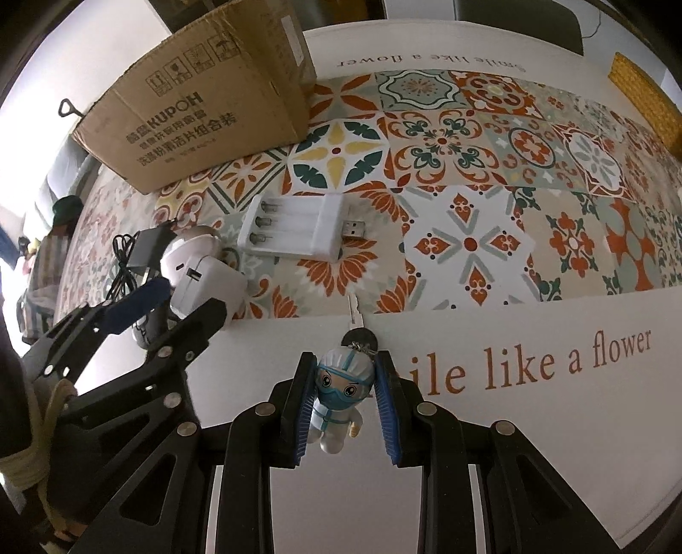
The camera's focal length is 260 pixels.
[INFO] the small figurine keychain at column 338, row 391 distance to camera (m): 0.10
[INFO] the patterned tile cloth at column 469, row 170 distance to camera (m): 0.17
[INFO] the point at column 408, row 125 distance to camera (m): 0.20
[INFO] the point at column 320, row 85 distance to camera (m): 0.24
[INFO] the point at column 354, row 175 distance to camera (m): 0.19
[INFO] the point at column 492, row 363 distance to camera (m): 0.14
